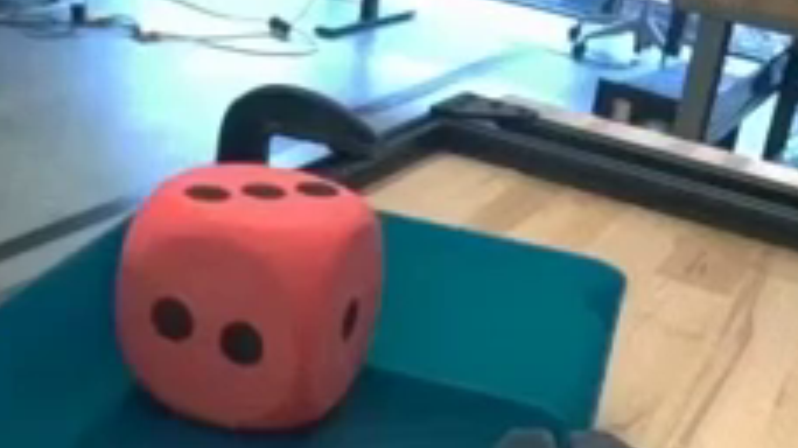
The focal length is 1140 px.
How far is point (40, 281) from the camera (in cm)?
36.6
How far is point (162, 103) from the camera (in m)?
3.58
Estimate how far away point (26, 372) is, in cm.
36.6
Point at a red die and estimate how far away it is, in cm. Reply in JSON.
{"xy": [253, 246], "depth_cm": 39.2}
